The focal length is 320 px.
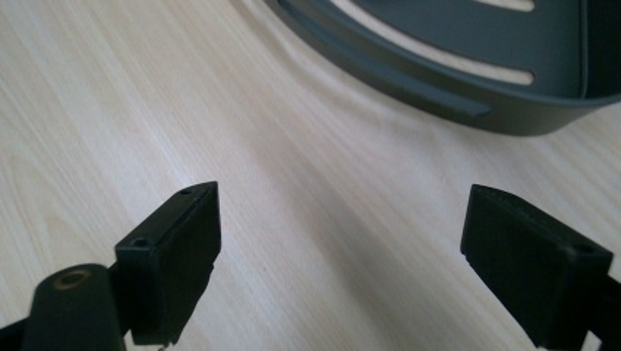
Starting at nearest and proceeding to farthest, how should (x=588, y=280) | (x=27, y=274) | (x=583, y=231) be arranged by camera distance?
(x=588, y=280)
(x=583, y=231)
(x=27, y=274)

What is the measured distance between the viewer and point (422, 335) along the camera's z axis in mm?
146

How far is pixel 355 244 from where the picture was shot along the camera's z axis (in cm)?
15.4

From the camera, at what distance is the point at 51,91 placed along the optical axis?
0.182 meters

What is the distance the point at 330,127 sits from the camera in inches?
6.43

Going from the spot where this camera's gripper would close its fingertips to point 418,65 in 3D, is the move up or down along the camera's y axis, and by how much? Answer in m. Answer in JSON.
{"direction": "up", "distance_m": 0.053}

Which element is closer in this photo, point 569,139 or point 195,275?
point 195,275

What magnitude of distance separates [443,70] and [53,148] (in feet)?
0.669

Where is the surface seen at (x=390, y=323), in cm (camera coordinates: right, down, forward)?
(3.8, 6.9, 14.8)

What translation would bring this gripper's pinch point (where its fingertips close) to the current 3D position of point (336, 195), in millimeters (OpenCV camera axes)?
(4, 1, 46)

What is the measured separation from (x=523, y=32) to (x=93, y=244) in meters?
0.247

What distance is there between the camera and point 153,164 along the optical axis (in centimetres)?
17.0

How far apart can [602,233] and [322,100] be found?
5.68 inches

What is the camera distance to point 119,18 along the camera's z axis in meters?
0.185

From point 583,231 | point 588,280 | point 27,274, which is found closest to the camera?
point 588,280

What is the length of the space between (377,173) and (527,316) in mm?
94

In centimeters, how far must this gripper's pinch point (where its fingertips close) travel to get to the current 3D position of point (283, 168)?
5.6

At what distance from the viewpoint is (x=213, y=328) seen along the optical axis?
0.155 meters

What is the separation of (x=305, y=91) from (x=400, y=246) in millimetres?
92

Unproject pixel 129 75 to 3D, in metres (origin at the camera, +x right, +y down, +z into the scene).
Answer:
(-0.102, -0.057, 0.179)

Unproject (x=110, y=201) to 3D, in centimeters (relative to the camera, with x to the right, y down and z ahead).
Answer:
(-10.6, 1.3, 16.9)

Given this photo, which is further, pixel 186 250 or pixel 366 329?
pixel 366 329

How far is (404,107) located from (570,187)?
85 millimetres

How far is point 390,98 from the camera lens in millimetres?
162

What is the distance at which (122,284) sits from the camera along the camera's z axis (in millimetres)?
64

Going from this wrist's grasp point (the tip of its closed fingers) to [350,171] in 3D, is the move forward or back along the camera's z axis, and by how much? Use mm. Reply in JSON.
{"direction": "forward", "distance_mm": 47}

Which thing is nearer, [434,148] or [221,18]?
[434,148]
